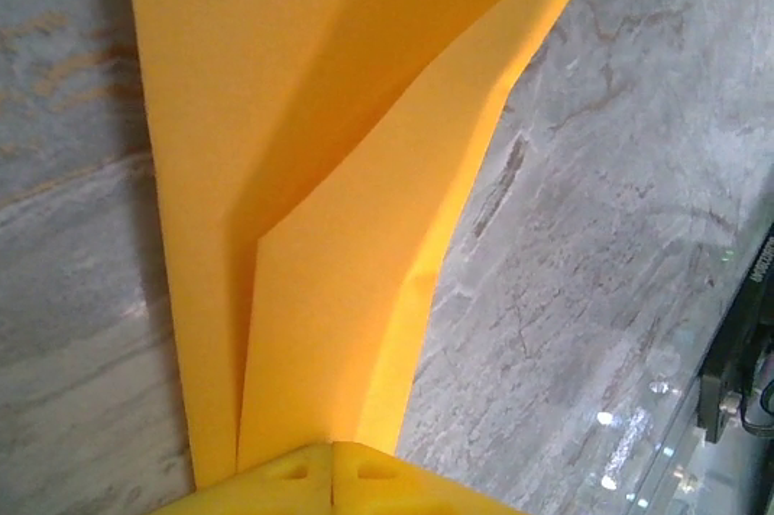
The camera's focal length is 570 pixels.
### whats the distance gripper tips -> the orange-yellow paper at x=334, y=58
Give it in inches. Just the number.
2.5

